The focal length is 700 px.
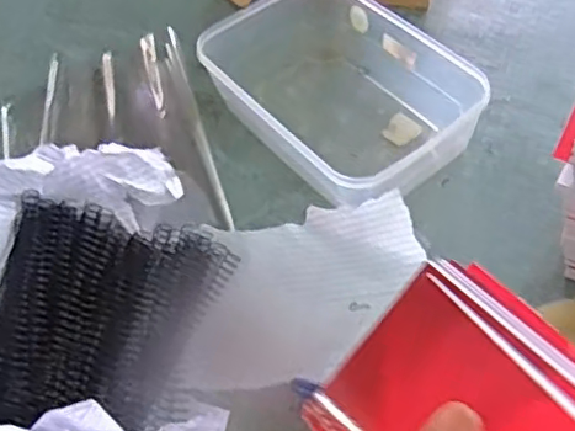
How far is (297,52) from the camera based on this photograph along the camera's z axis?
0.684 m

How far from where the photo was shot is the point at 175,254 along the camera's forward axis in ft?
1.798

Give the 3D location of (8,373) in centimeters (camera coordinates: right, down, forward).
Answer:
(-16.0, 9.0, 43.4)

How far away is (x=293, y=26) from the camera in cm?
65.6

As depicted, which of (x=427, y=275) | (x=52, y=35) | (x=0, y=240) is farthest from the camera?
(x=52, y=35)

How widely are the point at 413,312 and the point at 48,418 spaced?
0.762 ft

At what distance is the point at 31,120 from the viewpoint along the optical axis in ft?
2.330

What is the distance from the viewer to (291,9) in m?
0.645

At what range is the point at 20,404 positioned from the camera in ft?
1.407

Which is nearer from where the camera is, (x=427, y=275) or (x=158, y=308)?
(x=427, y=275)

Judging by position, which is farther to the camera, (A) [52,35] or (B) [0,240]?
(A) [52,35]

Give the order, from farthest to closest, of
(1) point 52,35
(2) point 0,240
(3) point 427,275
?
(1) point 52,35
(2) point 0,240
(3) point 427,275

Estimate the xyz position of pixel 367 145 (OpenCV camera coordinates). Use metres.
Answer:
(0.070, -0.061, 0.600)

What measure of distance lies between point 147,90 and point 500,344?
1.652 feet

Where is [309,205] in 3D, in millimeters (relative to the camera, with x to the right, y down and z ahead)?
(19, -9, 565)

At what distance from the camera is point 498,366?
0.263 metres

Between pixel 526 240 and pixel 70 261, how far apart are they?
335 mm

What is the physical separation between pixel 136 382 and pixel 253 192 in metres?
0.175

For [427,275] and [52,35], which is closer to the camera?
[427,275]

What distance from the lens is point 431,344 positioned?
0.281m

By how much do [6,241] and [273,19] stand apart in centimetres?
29.7

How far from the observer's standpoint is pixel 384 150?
59.5 cm

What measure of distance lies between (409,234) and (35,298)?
0.841 ft
